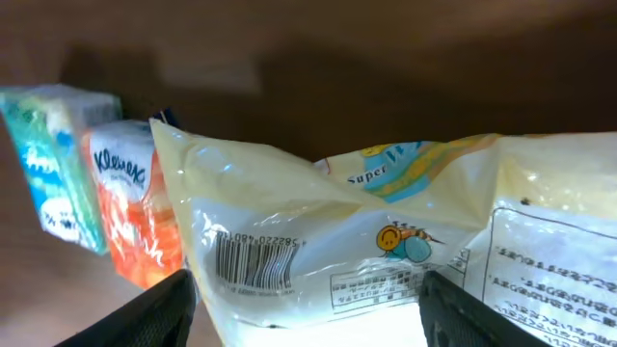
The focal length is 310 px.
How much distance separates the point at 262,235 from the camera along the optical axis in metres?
0.094

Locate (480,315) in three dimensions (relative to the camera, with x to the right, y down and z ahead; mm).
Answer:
(37, 31, 66)

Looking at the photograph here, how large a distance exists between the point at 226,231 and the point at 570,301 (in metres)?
0.095

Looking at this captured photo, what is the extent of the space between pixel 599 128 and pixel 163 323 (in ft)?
0.415

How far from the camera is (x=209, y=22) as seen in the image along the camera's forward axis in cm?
12.2

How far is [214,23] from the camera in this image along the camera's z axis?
0.398ft

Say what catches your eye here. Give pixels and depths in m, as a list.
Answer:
- orange Kleenex pack (129, 201): 0.130 m
- teal tissue pack (54, 173): 0.148 m

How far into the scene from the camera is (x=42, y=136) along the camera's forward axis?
0.142 meters

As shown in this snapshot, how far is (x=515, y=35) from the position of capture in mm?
87

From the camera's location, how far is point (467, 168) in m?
0.089

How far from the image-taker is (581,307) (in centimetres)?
7.8

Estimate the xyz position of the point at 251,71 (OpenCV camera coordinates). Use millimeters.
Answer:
(-21, -39, 122)

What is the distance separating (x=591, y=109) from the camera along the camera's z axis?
0.085 metres

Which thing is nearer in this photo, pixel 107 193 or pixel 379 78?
pixel 379 78

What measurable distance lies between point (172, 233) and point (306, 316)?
0.065 meters

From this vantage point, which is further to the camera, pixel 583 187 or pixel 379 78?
pixel 379 78

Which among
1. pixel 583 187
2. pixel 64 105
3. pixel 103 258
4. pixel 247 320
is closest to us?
pixel 583 187

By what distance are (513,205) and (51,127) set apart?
0.180m
